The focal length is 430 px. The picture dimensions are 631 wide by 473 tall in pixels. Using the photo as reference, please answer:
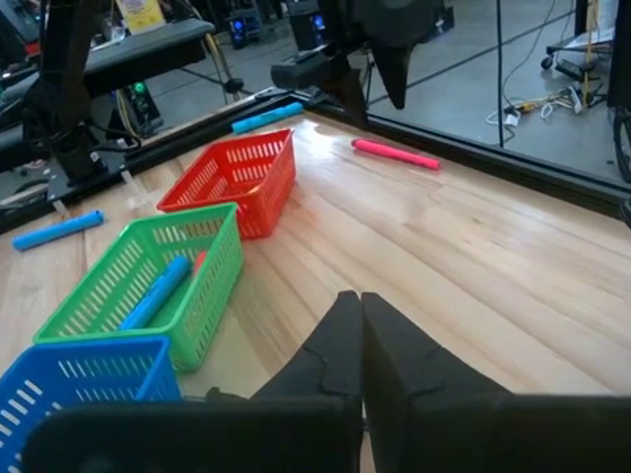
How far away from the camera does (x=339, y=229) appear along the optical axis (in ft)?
1.333

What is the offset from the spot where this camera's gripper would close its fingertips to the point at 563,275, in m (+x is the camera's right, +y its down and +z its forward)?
(0.159, 0.007, 0.180)

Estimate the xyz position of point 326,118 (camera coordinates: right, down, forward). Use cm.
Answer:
(1.8, -18.4, 66.8)

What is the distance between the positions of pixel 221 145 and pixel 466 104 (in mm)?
2658

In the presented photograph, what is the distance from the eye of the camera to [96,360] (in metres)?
0.275

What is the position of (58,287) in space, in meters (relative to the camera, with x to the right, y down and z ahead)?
(-0.280, 0.055, 0.462)

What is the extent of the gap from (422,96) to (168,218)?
308.3 cm

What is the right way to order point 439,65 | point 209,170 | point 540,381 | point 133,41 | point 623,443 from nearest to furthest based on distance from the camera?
point 623,443 → point 540,381 → point 209,170 → point 133,41 → point 439,65

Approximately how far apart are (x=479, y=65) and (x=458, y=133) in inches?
49.39

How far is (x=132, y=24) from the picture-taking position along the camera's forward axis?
1268mm

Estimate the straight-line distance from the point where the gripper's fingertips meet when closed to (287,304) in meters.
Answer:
0.236

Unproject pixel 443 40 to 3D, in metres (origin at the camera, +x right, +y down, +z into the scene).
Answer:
(1.298, -1.988, 4.282)

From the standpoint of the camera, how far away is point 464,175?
1.406 feet

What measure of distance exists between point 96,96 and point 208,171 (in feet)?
1.866

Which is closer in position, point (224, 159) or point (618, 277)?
point (618, 277)

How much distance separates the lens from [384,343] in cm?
7.6

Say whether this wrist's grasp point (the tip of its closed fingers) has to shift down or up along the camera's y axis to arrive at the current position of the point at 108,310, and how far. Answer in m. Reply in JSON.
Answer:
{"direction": "down", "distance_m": 0.043}

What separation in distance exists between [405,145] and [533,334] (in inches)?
12.48

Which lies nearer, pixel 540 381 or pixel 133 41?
pixel 540 381

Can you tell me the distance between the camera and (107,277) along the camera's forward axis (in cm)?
36.1

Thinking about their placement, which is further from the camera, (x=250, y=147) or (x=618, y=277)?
(x=250, y=147)

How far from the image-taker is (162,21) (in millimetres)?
1281

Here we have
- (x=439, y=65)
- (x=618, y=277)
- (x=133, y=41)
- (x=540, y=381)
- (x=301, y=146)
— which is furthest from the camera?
(x=439, y=65)

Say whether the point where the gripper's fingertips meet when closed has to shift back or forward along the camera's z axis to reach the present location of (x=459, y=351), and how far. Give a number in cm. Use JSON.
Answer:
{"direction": "forward", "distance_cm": 15.3}

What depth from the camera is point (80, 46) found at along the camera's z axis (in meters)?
0.535

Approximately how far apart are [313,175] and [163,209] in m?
0.183

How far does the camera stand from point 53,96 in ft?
1.865
